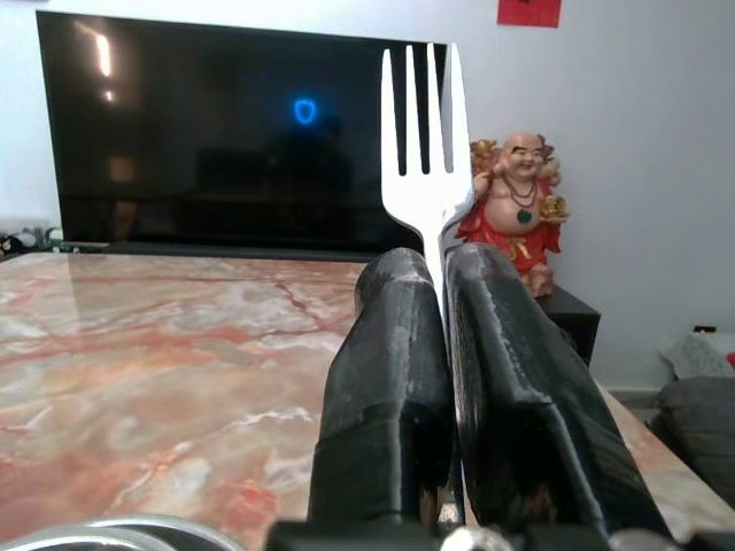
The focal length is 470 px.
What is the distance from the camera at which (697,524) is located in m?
0.33

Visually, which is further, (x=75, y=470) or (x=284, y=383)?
(x=284, y=383)

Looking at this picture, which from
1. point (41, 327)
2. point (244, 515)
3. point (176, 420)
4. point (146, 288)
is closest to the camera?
point (244, 515)

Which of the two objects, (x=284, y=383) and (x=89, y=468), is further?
(x=284, y=383)

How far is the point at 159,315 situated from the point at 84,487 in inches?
13.21

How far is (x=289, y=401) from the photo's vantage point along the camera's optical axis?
1.470ft

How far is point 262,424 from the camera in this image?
0.41 metres

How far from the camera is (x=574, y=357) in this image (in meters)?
0.07

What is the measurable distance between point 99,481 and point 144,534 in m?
0.13

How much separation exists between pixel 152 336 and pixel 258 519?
1.104ft

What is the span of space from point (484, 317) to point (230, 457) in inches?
13.82

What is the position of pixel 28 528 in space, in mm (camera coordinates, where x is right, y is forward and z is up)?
(-219, 292, -165)

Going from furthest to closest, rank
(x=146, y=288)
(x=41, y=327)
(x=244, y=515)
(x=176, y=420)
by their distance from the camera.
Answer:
(x=146, y=288), (x=41, y=327), (x=176, y=420), (x=244, y=515)

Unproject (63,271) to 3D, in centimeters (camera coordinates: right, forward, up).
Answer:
(-55.0, 81.5, 0.0)

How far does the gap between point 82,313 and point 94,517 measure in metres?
0.40

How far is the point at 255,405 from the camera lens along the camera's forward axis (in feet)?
1.43

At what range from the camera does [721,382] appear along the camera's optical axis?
924 mm

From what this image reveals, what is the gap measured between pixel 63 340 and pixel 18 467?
0.787ft

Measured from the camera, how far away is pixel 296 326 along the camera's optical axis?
2.055ft

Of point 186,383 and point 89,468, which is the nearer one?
point 89,468

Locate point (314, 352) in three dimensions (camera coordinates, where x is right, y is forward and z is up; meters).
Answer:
(-0.067, 0.550, -0.098)

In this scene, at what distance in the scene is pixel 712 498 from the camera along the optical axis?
1.169 feet

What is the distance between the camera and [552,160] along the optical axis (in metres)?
1.42
